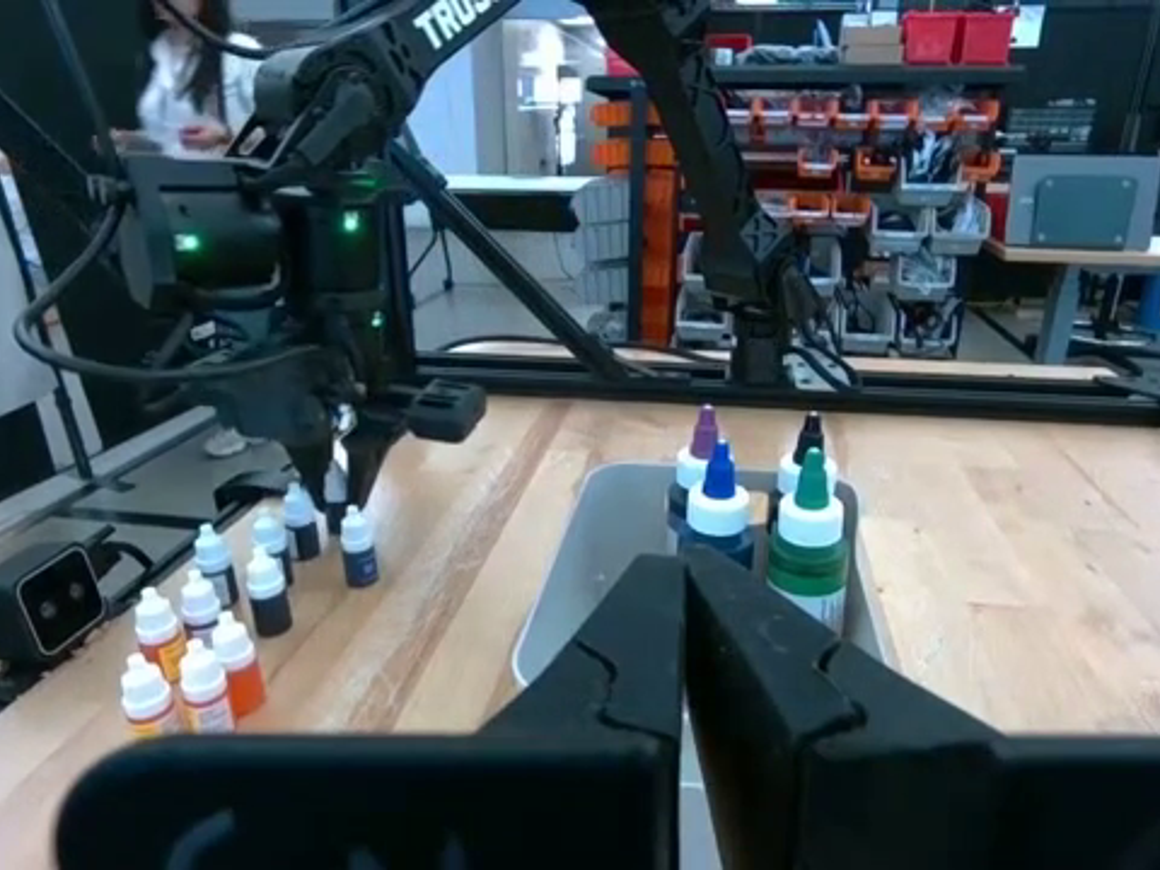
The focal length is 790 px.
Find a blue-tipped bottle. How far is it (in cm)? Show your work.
Pixel: (721, 499)
Edges: (689, 495), (748, 507)
Span in pixels = √((748 - 689)² + (507 - 495)²) = 60 px
True span ≈ 2.6 cm
Distance = focal length × true span / span in pixels = 790 × 2.6 / 60 = 34.2 cm
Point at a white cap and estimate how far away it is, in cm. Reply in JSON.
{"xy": [230, 636], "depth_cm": 35.0}
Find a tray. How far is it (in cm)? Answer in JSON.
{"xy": [617, 530], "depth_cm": 42.7}
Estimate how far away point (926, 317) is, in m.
2.201
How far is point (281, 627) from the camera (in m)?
0.416
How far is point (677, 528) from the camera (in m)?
0.387
